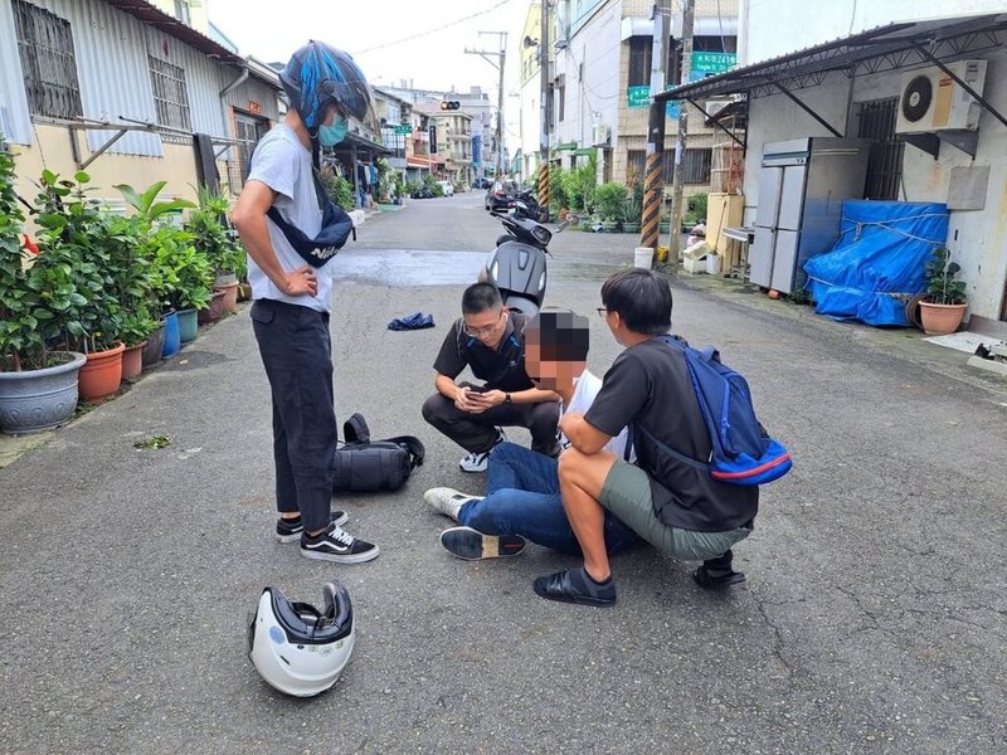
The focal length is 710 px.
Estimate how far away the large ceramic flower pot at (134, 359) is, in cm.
568.4
